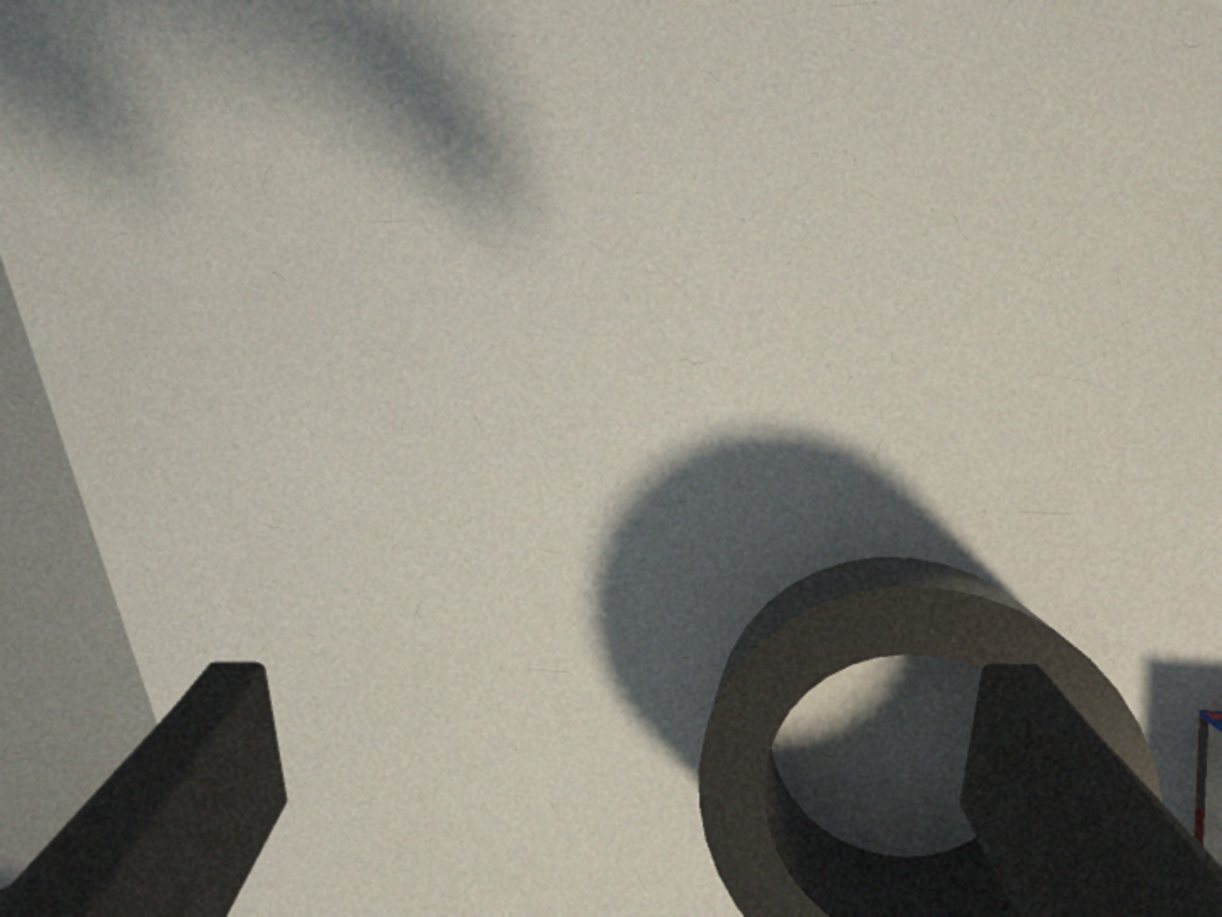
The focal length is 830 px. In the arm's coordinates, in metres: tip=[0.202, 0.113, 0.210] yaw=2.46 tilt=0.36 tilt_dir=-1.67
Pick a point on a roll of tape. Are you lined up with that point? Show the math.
Roll of tape: at (822, 641)
Spot straight below the gripper: (718, 561)
Gap right in the picture ≈ 0.031 m
Gap up in the picture ≈ -0.012 m
Picture right, in the arm's axes = (cos(yaw), sin(yaw)) = (cos(2.46), sin(2.46)) = (-0.777, 0.630)
Picture up, in the arm's axes = (-sin(yaw), cos(yaw)) = (-0.630, -0.777)
Move = gap right × picture right + gap up × picture up = 0.031 × (-0.777, 0.630) + (-0.012) × (-0.630, -0.777) = (-0.017, 0.029) m
Goal = tip + move = (0.202, 0.113) + (-0.017, 0.029) = (0.185, 0.142) m
Length of the move = √((-0.017)² + 0.029²) = 0.034 m
Lined up (within 0.02 m)? 0.034 ≥ 0.02, so no
